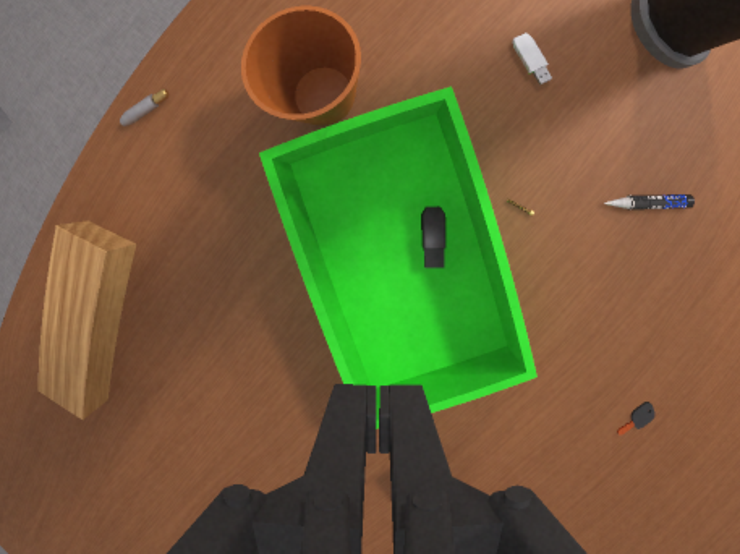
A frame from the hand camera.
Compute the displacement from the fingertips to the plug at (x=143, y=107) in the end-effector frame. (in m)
left: 0.202 / up: 0.134 / forward: 0.233
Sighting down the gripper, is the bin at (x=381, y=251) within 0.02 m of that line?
yes
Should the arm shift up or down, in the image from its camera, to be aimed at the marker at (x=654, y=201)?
up
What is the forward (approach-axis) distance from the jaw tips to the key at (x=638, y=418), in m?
0.230
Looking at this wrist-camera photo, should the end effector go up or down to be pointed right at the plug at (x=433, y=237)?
up
